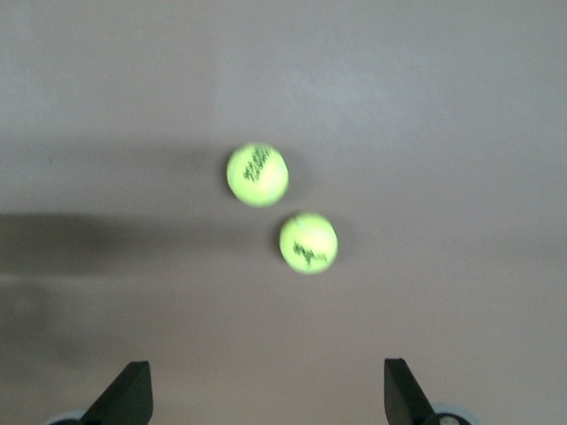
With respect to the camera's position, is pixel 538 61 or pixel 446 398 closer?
pixel 538 61

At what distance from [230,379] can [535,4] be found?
0.61m

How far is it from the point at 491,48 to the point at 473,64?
0.03 meters

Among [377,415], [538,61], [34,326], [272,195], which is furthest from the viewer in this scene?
[377,415]

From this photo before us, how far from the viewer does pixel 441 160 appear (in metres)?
0.49

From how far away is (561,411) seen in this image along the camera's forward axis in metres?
0.58

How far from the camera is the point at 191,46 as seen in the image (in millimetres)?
450

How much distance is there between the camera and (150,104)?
1.514 feet

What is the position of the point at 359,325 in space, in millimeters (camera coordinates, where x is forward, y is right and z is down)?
(536, 104, 154)

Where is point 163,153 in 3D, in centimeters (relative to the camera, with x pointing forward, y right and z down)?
(47.4, -14.2, -7.0)

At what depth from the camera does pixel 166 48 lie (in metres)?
0.45

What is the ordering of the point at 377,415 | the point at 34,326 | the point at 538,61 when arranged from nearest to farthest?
the point at 538,61, the point at 34,326, the point at 377,415

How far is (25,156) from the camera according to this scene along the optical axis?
466mm

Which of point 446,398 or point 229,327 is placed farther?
point 446,398

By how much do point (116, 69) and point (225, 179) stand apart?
6.79 inches

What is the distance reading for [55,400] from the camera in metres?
0.54

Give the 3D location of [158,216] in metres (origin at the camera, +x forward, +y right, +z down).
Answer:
(0.490, -0.154, 0.005)

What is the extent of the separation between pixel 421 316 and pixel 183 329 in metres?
0.32

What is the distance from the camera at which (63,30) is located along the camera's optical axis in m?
0.44

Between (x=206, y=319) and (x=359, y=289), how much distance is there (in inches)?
8.16

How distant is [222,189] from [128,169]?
0.11 metres

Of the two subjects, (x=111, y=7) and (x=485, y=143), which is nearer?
(x=111, y=7)

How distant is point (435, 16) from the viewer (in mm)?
454
